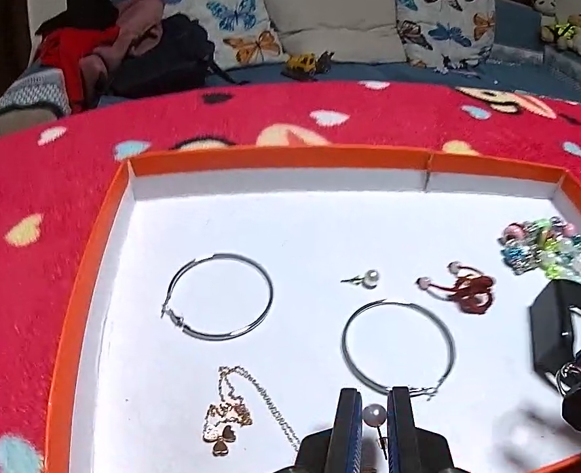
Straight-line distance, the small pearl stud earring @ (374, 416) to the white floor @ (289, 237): 0.113 meters.
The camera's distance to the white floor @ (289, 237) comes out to 0.213 meters.
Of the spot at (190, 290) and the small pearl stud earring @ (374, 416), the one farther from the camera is the spot at (190, 290).
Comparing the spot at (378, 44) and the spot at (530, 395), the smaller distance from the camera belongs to the spot at (530, 395).
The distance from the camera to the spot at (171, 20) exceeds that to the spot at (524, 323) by 1.091 meters.
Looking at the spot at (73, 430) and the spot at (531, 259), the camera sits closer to the spot at (73, 430).
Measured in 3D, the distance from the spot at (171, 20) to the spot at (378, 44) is 0.853 meters.
